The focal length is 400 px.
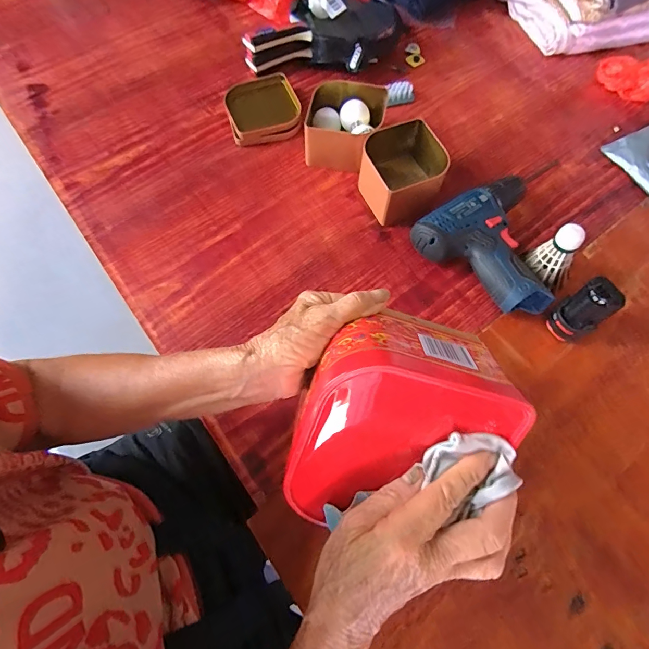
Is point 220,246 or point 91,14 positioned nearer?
point 220,246

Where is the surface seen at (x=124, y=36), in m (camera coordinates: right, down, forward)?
(-0.322, -0.464, 0.656)

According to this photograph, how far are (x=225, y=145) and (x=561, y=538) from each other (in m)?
0.605

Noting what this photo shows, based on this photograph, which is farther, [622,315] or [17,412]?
[622,315]

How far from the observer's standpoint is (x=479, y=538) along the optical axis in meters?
0.231

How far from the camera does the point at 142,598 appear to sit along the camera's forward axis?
284 millimetres

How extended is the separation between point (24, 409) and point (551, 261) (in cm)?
50.4

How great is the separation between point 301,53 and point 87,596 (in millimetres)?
700

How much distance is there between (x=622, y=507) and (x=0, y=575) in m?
0.470

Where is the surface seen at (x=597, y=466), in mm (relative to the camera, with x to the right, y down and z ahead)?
(265, 138, 381)

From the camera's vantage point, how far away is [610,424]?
0.402 meters

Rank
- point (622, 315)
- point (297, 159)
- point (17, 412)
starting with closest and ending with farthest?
point (17, 412)
point (622, 315)
point (297, 159)

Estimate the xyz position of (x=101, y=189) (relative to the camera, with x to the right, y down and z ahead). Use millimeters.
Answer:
(-289, -176, 531)

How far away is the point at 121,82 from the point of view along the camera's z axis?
2.006 ft

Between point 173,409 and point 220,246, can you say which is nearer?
point 173,409

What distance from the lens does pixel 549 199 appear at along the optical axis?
0.535 m

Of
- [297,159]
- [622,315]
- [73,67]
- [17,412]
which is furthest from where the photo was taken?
[73,67]

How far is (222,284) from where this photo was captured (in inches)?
18.77

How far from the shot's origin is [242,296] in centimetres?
47.0

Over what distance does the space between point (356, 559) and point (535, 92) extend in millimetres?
717

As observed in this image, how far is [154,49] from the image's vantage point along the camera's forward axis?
25.47 inches

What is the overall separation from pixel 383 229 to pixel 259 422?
280mm

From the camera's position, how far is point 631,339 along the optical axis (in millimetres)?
445
